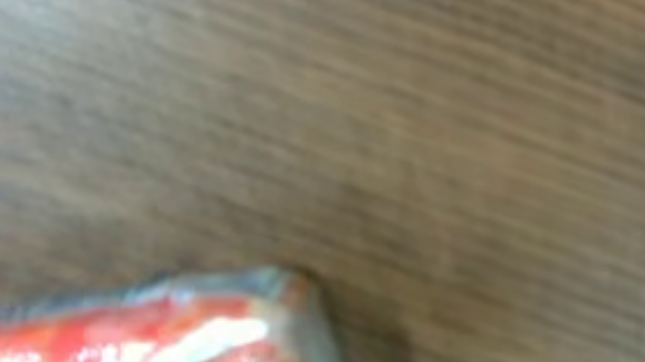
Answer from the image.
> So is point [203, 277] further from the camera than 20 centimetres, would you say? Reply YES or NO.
NO
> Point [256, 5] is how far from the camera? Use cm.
~10.6 centimetres
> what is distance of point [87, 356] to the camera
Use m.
~0.095 metres
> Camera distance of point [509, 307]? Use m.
~0.107 metres
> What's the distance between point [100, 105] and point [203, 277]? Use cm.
~2.8 centimetres
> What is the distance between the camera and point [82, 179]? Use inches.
~4.5 inches
